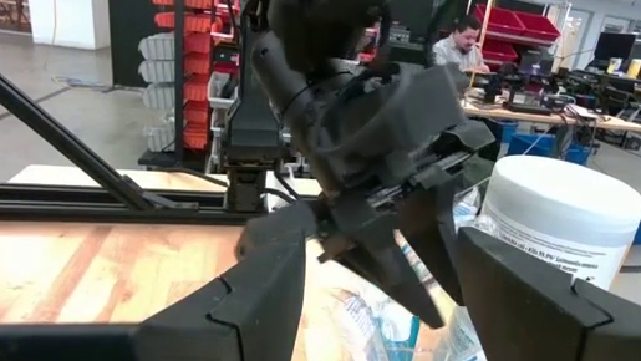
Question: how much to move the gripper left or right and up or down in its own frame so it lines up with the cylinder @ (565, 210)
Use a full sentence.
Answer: The alignment correction needed for the cylinder @ (565, 210) in gripper coordinates is 13.7 centimeters right and 6.0 centimeters down.

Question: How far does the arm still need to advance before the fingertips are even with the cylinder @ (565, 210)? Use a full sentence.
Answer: In the gripper's forward direction, the gap from the tips to the cylinder @ (565, 210) measures 14.3 centimeters.

